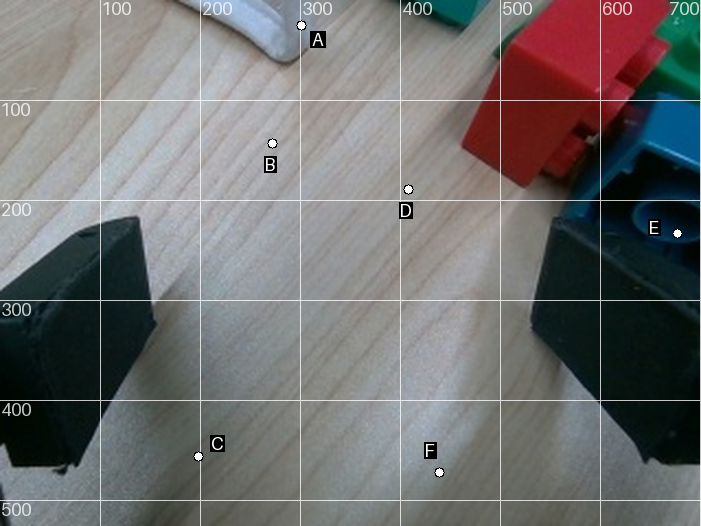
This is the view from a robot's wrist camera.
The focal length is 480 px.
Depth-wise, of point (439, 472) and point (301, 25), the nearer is point (439, 472).
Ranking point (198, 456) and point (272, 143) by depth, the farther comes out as point (272, 143).
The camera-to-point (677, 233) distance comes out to 9.8 cm.
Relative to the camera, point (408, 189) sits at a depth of 11.4 cm.
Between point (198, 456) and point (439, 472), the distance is 4.5 cm.
